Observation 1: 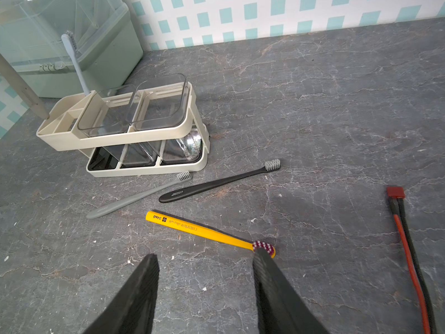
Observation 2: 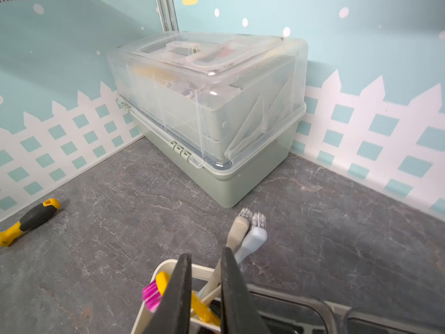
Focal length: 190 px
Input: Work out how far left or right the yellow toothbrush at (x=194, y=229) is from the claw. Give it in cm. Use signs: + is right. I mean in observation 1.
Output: -1.2
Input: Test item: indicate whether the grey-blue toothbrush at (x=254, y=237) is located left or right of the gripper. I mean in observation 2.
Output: right
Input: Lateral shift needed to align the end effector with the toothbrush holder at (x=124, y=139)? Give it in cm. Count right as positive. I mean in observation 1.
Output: -10.6
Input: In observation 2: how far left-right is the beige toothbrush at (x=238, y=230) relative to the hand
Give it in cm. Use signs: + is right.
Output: 2.3
